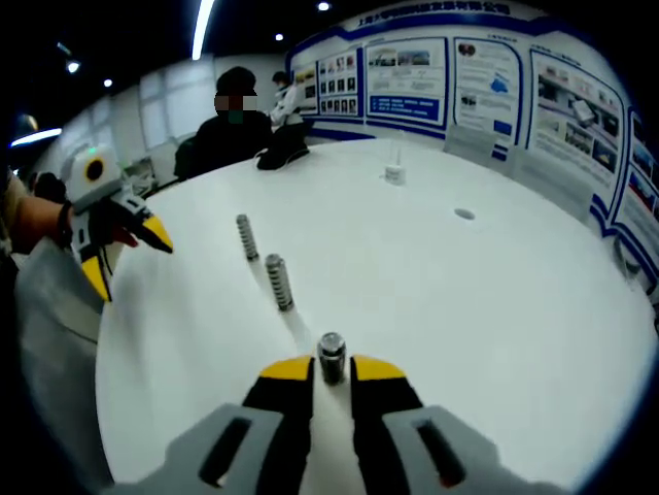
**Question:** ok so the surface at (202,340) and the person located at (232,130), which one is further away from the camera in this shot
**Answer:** The person located at (232,130).

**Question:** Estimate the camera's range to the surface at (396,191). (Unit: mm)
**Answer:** 403 millimetres.

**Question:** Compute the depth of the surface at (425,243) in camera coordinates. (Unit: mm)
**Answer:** 266 millimetres.

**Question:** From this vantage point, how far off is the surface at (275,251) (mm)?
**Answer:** 260 millimetres.

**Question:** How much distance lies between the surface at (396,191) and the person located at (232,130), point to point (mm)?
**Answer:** 907 millimetres.

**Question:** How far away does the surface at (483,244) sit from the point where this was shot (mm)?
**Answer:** 262 millimetres.

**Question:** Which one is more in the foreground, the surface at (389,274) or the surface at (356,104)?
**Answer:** The surface at (389,274).

